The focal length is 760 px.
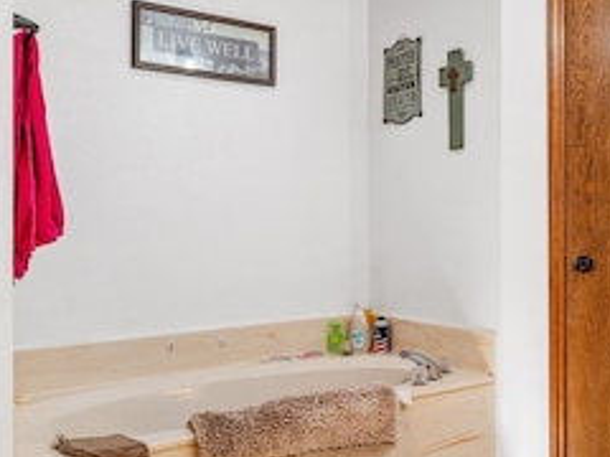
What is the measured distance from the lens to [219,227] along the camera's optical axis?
3406mm

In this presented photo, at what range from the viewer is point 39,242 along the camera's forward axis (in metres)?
2.61

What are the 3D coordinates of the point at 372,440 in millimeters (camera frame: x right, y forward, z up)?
(225, 2441, -677)

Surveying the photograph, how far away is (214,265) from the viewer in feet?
11.1

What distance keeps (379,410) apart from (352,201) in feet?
4.71

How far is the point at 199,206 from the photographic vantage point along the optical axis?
3365 millimetres

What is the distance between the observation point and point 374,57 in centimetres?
361

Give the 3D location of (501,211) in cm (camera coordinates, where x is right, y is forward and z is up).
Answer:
(71, 266, 6)

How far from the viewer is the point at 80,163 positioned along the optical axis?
3138 mm

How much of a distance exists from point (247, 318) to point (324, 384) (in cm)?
55

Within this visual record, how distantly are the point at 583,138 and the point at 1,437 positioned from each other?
1.93 metres

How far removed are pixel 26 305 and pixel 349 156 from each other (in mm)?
1497

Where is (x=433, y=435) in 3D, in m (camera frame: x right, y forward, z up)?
(0.45, 2.59, -0.71)

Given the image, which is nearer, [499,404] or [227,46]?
[499,404]

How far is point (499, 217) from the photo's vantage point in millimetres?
2673

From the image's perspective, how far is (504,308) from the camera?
2.69 m

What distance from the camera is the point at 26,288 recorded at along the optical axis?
9.93 ft

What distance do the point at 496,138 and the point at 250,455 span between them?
136 centimetres

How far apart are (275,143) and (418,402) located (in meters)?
1.45

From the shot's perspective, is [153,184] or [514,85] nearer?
[514,85]

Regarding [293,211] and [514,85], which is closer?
[514,85]
